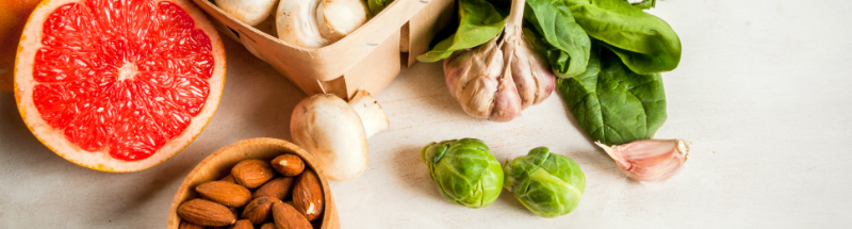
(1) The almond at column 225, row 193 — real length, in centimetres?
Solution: 2.2 cm.
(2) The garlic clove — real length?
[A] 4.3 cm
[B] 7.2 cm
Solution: A
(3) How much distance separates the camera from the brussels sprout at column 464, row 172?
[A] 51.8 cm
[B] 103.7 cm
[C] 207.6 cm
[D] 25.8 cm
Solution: D
